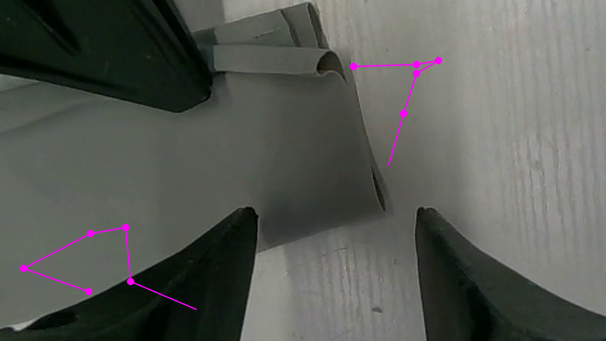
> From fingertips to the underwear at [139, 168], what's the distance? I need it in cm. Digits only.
7.7
